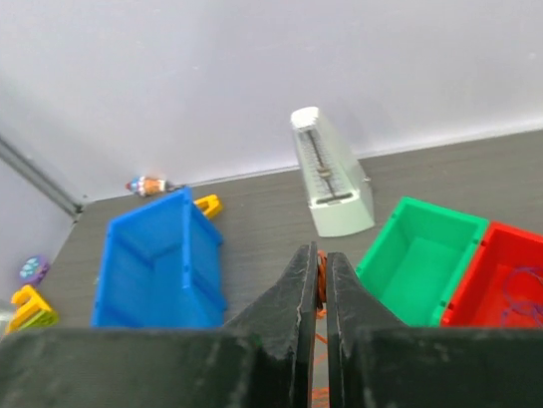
Q1. Give me the depth of pixel (145, 100).
A: 18.0in B: 31.4in C: 10.3in
A1. B: 31.4in

Q2. I want to know how far pixel (76, 27) is from pixel (145, 100).
A: 2.7in B: 1.3in C: 5.8in
A2. C: 5.8in

Q3. Where along the depth axis is pixel (447, 124), counting from the camera?
A: 13.0in B: 27.6in
A3. B: 27.6in

Q4. Find the distance between pixel (76, 27) and the camera.
A: 28.1in B: 14.8in C: 4.1in D: 7.8in
A4. A: 28.1in

